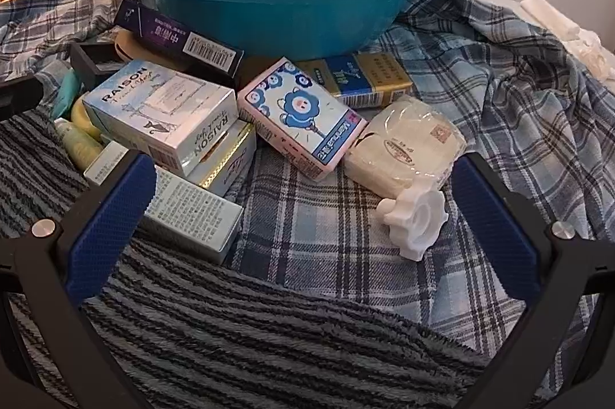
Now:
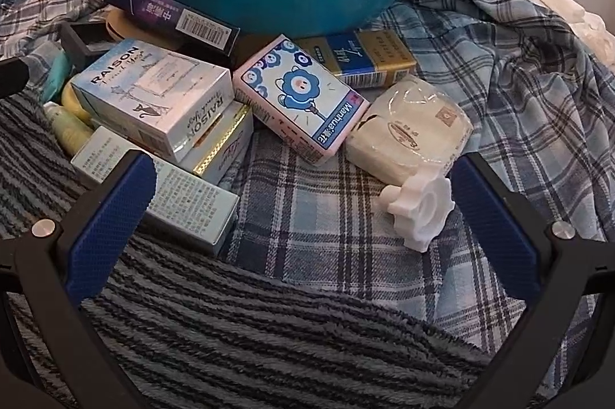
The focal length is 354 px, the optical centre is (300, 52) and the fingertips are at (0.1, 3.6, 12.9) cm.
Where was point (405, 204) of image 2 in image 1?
[400, 215]
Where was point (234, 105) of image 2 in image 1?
[238, 124]
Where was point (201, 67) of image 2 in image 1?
[207, 87]
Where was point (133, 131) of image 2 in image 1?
[142, 146]
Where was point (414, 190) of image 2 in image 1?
[408, 201]
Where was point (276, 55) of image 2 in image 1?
[278, 76]
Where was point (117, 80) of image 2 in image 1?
[127, 98]
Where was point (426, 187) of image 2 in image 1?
[420, 198]
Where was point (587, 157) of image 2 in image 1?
[579, 170]
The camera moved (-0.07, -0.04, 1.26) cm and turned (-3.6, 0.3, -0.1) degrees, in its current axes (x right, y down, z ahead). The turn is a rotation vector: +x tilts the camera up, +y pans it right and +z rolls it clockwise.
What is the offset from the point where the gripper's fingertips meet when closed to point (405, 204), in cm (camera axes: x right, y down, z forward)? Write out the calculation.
In image 1: (400, 215)
Lens distortion: too large to triangulate
Estimated depth ≈ 14.6 cm
Right of the camera ≈ 4.8 cm
Down from the camera ≈ 7.0 cm
From the fingertips = (right, down, depth) - fingertips = (4.8, 7.0, 14.6) - (0.1, 3.6, 12.9) = (4.7, 3.4, 1.7) cm
Between the fingers? no
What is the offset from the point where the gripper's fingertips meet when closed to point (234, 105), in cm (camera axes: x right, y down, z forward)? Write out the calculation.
In image 1: (238, 124)
Lens distortion: small
Without the rotation = (238, 124) rotated by (3.6, -0.3, 0.1) degrees = (237, 101)
Shift in y = 101 - 105 = -4 px, too small to triangulate
Estimated depth ≈ 20.3 cm
Right of the camera ≈ -3.9 cm
Down from the camera ≈ 3.2 cm
From the fingertips = (right, down, depth) - fingertips = (-3.9, 3.2, 20.3) - (0.1, 3.6, 12.9) = (-4.0, -0.4, 7.4) cm
Between the fingers? no
